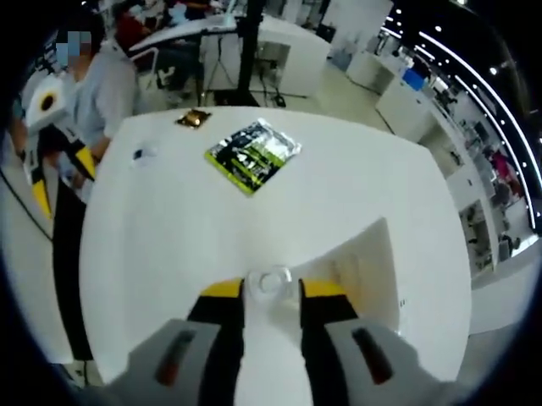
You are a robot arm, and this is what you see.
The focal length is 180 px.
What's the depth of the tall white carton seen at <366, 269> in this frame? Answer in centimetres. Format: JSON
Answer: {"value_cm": 8.1}
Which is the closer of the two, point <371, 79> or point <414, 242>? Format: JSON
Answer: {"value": "point <414, 242>"}
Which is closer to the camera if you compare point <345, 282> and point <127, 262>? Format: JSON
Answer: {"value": "point <345, 282>"}
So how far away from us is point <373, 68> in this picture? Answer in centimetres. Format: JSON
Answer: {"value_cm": 215.9}
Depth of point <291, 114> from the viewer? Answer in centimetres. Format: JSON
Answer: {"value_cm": 39.5}
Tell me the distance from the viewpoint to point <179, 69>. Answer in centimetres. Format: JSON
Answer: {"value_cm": 101.2}
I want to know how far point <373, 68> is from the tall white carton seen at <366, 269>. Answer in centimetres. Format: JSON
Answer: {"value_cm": 369.2}
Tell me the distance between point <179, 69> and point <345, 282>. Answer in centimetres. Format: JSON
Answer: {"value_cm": 167.2}
